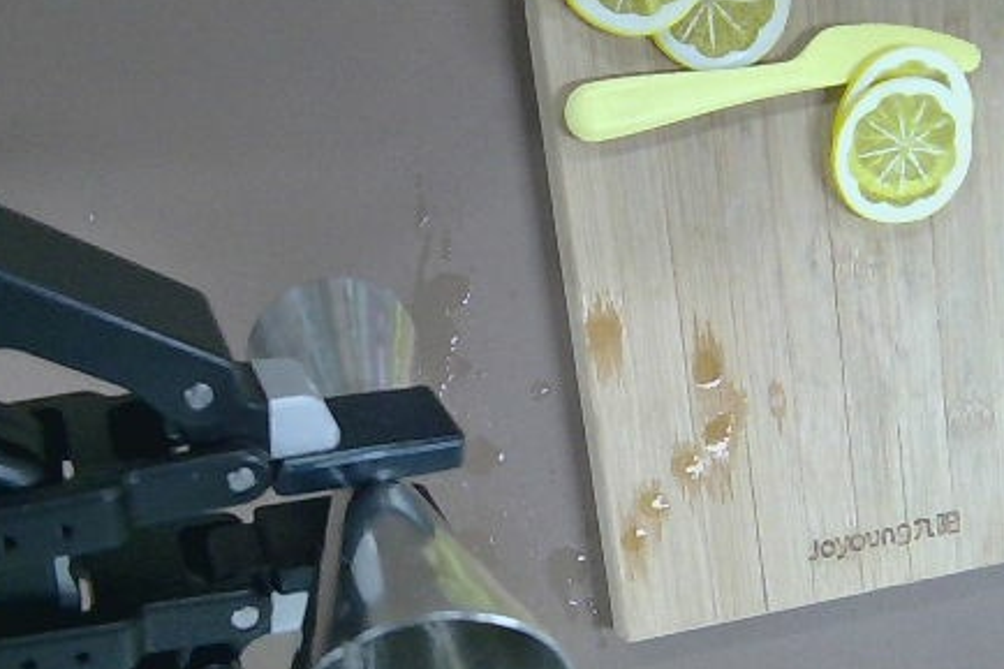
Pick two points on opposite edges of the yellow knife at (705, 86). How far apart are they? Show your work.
Real size ≈ 16.5 cm
Opposite edges: (564, 113), (957, 38)
Size in pixels = sqrt((957 - 564)^2 + (113 - 38)^2) = 400 px
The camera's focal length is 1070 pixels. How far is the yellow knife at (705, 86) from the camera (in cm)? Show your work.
Depth = focal length * real size / size in pixels = 1070 * 16.5 / 400 = 44.1 cm
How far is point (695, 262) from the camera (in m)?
0.433
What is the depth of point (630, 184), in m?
0.424
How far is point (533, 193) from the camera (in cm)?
43.7
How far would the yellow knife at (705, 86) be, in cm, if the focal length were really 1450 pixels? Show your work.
Depth = focal length * real size / size in pixels = 1450 * 16.5 / 400 = 59.8 cm
